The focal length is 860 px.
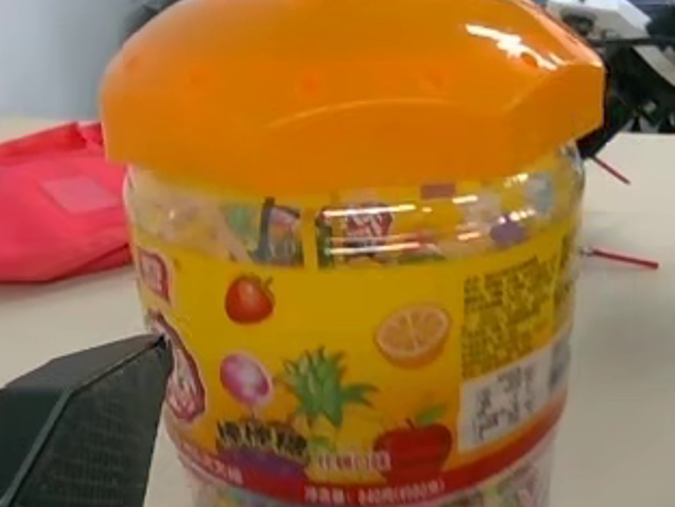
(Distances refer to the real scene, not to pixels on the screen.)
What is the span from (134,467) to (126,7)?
1.009 meters

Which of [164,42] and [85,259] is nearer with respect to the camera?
[164,42]

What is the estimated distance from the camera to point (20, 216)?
1.684 feet

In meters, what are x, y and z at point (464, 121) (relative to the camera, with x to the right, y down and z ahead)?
(0.026, -0.026, 0.171)

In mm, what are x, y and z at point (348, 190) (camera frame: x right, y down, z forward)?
(3, -13, 178)

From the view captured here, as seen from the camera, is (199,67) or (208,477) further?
(208,477)

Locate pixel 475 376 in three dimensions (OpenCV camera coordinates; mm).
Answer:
(32, 28, 194)

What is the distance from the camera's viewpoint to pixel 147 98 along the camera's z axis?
0.187 meters

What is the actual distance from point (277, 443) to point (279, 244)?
5.1 cm

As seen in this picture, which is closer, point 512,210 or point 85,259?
point 512,210

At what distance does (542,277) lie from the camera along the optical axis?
0.641 feet

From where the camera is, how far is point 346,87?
17.0 cm

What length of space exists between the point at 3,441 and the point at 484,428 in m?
0.147

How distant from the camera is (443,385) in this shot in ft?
0.630

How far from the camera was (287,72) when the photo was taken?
174 millimetres

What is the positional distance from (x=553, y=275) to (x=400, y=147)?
2.12 inches

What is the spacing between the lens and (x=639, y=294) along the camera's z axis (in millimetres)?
426

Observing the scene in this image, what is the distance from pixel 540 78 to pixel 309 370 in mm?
80

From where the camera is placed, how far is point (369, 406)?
192 millimetres

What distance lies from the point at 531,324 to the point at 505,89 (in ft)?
0.187

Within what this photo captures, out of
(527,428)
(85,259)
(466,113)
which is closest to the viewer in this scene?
(466,113)

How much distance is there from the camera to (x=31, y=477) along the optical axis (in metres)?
0.066

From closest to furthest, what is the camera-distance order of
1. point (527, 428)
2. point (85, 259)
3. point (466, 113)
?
point (466, 113), point (527, 428), point (85, 259)
